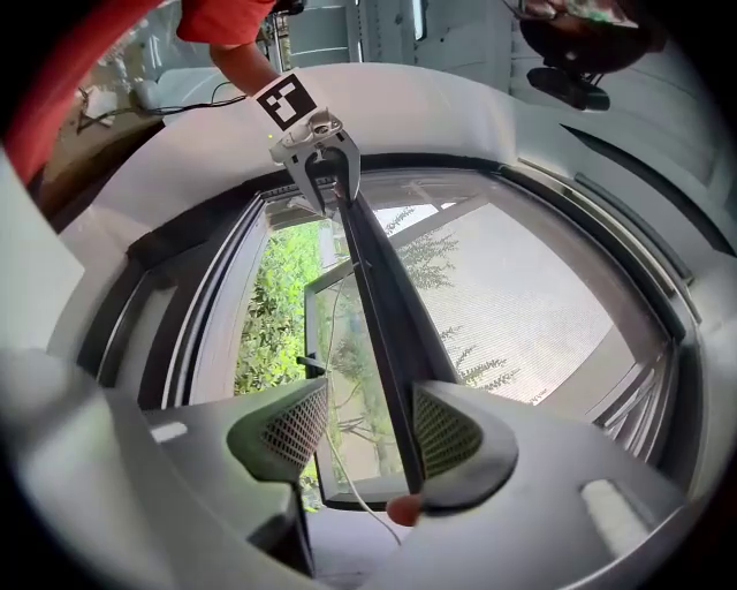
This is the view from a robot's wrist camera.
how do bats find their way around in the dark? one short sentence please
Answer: many bats use echolocation, making sounds and listening for the echoes.
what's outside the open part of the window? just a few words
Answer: green leafy plants
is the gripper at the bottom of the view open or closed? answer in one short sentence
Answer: the gripper is open, with a gap between its two fingers.
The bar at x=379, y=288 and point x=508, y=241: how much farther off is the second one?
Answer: 27.7 centimeters.
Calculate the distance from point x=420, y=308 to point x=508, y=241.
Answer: 49.0 centimeters.
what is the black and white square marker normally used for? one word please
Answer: tracking
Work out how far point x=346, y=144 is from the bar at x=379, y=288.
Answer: 21.9 centimeters.
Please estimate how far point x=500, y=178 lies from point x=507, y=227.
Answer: 17.7 centimeters.
